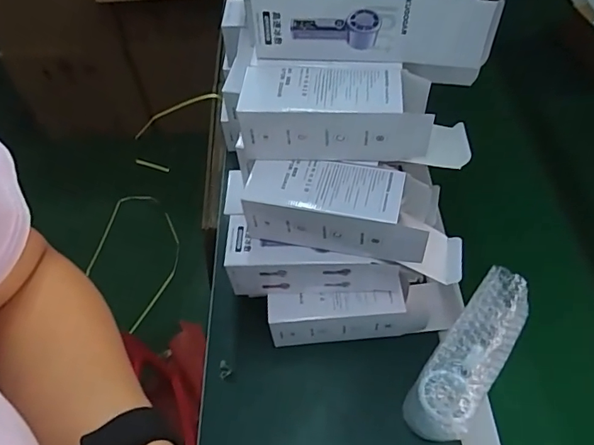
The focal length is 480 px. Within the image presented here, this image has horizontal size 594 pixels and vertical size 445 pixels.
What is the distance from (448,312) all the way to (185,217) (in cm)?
130.6

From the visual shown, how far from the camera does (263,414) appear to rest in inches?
23.10

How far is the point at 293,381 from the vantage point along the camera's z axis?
1.975ft

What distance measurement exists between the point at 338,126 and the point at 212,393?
354 millimetres

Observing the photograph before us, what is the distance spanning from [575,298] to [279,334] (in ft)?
1.180

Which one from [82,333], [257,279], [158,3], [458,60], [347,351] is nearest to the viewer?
[82,333]

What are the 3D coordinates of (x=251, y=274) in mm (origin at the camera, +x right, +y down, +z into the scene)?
(-52, 59, 550)

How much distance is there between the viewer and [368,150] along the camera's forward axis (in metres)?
0.497

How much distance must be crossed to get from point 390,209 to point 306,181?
3.62 inches

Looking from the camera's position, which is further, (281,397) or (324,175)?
(281,397)

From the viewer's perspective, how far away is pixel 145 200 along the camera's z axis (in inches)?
69.49

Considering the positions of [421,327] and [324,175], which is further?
[421,327]

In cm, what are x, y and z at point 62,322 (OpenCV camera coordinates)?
(-15.4, 6.6, 31.7)

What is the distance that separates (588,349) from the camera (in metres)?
0.561

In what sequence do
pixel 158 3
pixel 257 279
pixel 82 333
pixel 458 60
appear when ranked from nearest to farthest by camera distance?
pixel 82 333 < pixel 458 60 < pixel 257 279 < pixel 158 3

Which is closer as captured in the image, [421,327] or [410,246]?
[410,246]

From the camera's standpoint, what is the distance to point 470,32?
1.505ft

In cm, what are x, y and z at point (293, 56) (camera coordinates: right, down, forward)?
(-0.4, -17.4, 50.8)

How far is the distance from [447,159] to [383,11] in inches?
6.32

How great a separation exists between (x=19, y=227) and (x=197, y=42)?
1.386 metres

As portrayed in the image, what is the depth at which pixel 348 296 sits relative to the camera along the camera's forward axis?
575mm

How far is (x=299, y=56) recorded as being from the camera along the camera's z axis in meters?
0.508

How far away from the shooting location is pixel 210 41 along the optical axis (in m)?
1.517
